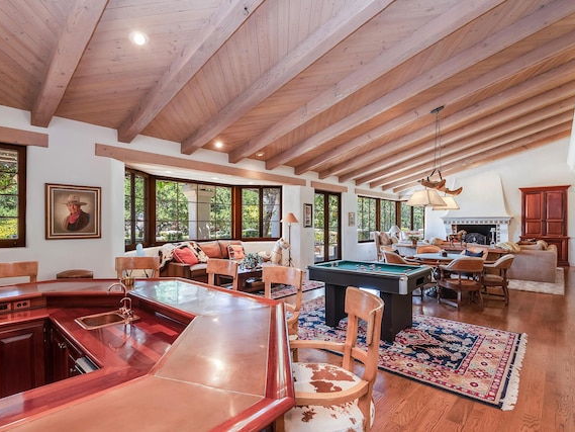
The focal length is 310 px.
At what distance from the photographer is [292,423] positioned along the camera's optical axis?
1.22 metres

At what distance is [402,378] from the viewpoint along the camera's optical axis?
2603 millimetres

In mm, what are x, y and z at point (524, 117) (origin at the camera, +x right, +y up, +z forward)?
(5250, 2166, 6532)

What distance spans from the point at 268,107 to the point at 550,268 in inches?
259

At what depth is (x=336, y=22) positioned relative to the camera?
2.72m

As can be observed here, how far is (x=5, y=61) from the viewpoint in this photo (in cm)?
304

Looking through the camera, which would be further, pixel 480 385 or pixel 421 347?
pixel 421 347

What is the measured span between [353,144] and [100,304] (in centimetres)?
520

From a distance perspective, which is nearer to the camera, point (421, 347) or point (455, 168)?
point (421, 347)

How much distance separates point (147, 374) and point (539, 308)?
559 centimetres

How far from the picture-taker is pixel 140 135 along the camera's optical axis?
4.91 m

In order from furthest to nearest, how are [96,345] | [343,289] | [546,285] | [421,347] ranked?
[546,285]
[343,289]
[421,347]
[96,345]

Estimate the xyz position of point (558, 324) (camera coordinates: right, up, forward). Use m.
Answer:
(3.50, -1.40, 3.81)

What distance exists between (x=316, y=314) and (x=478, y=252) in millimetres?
3548

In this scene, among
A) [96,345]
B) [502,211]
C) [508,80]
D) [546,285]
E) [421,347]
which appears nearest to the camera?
[96,345]

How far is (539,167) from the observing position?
9.24 metres

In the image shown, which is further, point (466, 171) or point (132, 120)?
point (466, 171)

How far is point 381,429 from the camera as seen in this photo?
78.2 inches

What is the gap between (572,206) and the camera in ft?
28.6

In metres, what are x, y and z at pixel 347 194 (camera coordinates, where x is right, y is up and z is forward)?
(1.85, 0.66, 9.35)

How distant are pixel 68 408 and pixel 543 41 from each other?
5.51 m

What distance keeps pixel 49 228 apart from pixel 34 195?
0.43 metres

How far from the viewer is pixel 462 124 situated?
639 centimetres
